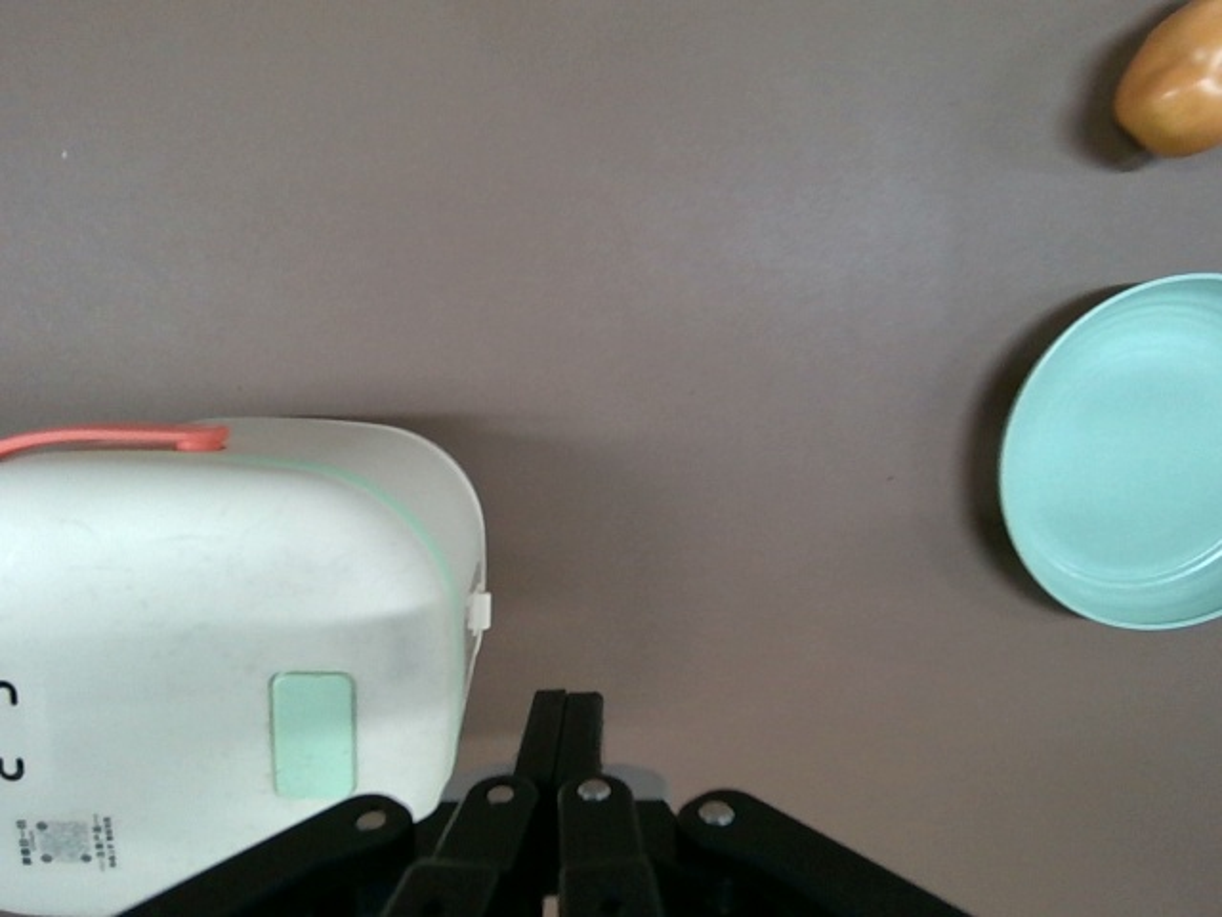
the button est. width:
3 cm.
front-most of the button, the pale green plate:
The button.
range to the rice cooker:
22 cm.
